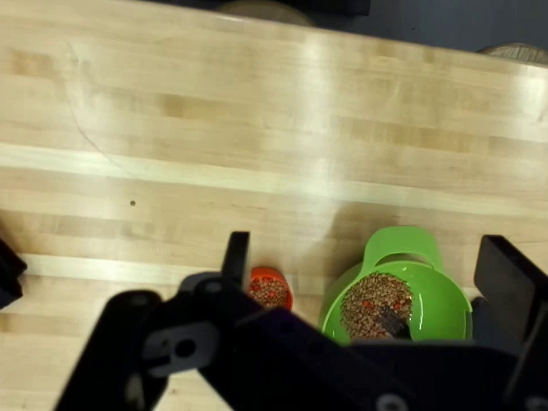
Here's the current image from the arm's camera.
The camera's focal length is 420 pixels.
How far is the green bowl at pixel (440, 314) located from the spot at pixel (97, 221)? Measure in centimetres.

Roughly 44.7 cm

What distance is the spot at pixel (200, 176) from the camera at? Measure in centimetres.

Roughly 51.4 cm

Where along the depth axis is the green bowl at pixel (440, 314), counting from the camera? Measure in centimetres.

Roughly 53.6 cm

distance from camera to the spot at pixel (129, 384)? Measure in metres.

Roughly 0.082 m

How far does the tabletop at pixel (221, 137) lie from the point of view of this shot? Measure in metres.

Roughly 0.509 m

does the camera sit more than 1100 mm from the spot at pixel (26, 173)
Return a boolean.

False

